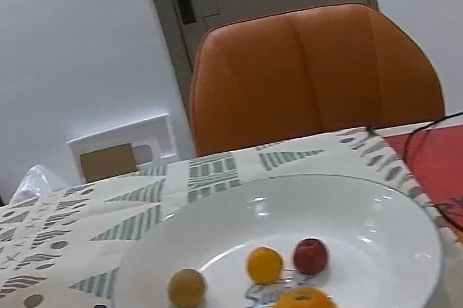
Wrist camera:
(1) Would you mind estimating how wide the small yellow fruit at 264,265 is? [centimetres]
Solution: About 2.5 centimetres.
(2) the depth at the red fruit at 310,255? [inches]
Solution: About 10.5 inches.
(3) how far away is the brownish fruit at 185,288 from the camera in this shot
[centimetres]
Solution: About 26.9 centimetres.
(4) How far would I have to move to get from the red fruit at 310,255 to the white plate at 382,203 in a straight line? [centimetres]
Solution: About 6.7 centimetres.
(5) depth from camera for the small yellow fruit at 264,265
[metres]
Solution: About 0.269 metres.
